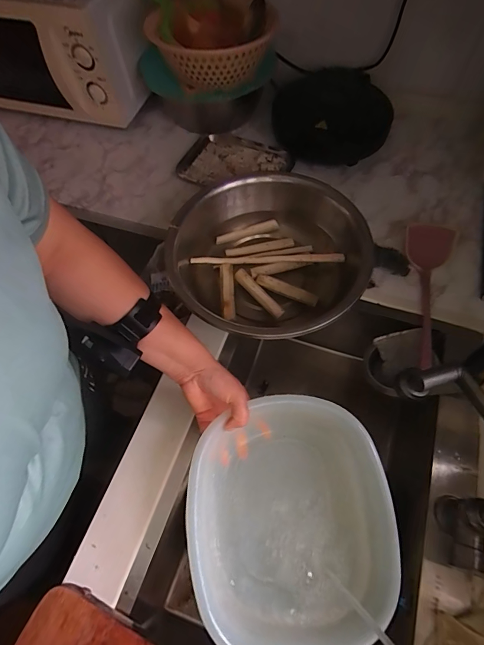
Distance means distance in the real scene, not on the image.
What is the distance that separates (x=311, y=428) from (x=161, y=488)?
0.807 feet

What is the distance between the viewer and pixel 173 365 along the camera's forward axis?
47.7 cm

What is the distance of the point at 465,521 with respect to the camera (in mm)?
447

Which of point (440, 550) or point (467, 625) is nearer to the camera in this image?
point (467, 625)

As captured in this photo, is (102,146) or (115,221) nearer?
(115,221)

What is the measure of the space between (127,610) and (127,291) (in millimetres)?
424

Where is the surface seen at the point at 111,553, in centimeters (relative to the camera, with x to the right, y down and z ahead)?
(-18.2, 32.4, 50.5)

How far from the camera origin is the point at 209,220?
69.5 centimetres

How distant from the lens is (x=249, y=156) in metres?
0.844

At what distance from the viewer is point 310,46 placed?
0.923 meters

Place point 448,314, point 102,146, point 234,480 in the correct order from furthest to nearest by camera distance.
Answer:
point 102,146 > point 448,314 > point 234,480

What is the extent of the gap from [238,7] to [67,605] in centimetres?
107.4

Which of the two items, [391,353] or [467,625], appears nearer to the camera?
[467,625]

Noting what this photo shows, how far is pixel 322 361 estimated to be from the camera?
2.740 feet

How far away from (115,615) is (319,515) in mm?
295

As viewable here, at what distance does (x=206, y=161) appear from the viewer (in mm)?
856

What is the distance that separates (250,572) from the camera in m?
0.494

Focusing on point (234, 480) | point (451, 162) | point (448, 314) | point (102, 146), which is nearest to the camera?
point (234, 480)

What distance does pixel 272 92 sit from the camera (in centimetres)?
87.3

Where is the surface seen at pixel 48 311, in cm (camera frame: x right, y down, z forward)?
(-14.8, -0.9, 27.7)

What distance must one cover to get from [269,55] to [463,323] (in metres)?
0.752

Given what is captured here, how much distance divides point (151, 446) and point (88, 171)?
2.205 ft

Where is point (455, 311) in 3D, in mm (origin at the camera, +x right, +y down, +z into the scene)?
(393, -21, 642)
